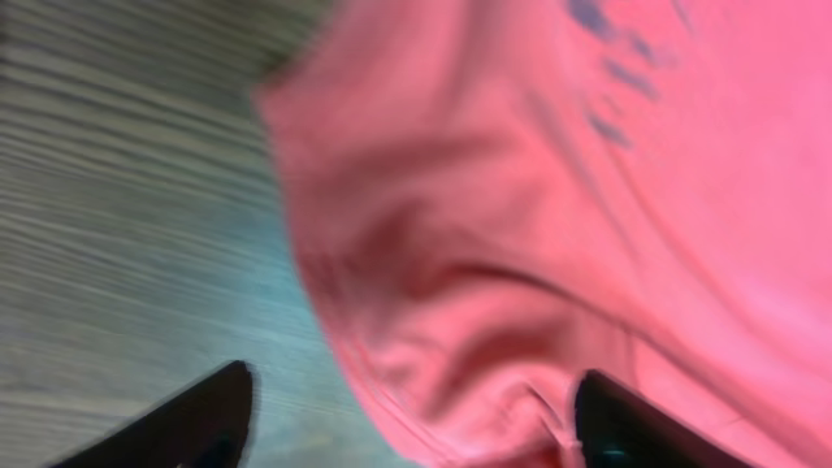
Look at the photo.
Question: If we only count the gripper's forward direction, how far is the fabric @ (553,156) from the fingertips in cm?
Answer: 9.4 centimetres

Question: Right or left: which way to slide the gripper toward the fabric @ (553,156)?
Answer: right

Question: Find the gripper-frame vertical offset from the pointing axis to the fabric @ (553,156). In cm, please.
Answer: up: 2.6 centimetres

